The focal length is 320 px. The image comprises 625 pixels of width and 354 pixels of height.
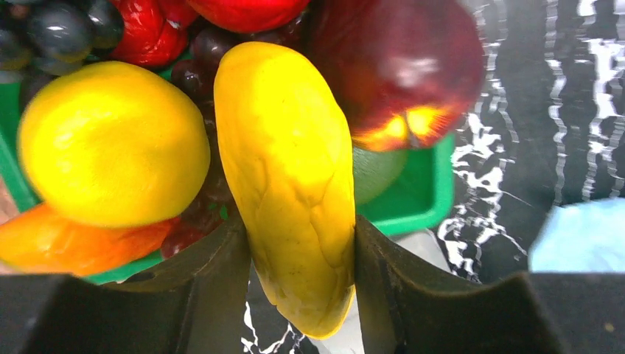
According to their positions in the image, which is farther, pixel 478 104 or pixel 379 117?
pixel 478 104

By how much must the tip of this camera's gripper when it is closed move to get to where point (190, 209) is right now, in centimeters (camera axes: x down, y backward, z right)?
(-0.1, -3.1, -6.3)

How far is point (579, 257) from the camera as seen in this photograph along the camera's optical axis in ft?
0.943

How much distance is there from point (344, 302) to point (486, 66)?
20.1cm

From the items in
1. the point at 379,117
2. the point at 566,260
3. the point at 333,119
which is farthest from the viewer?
the point at 566,260

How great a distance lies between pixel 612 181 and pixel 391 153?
0.229 metres

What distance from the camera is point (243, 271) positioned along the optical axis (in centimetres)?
11.8

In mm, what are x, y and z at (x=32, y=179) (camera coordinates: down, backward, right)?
(0, -121, -106)

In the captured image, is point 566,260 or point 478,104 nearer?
point 478,104

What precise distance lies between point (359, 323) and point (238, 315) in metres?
0.156

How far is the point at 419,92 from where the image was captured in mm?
116

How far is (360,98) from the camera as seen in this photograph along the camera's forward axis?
0.397ft

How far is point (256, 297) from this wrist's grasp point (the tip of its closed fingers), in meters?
0.165

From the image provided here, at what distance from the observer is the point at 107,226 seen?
0.450 feet

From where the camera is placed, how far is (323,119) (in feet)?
0.331

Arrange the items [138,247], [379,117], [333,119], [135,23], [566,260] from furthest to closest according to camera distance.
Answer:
[566,260], [138,247], [135,23], [379,117], [333,119]

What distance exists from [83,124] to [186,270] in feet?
0.256

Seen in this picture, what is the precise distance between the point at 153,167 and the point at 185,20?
0.076m

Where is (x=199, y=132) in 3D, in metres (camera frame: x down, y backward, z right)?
(-0.022, -0.147, -0.050)

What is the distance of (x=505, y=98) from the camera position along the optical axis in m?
0.236

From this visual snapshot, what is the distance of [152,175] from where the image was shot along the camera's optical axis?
0.135 metres

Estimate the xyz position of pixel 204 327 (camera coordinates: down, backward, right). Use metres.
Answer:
(0.035, -0.074, -0.024)

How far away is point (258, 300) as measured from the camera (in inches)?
11.18

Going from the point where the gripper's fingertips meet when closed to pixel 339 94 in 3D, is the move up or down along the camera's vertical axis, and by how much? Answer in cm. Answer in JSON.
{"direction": "up", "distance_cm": 5.1}

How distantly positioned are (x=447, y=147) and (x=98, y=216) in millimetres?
177

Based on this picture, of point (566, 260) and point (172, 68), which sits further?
point (566, 260)

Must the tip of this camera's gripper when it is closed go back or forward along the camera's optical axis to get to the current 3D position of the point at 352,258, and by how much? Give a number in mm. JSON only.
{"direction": "back", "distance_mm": 24}
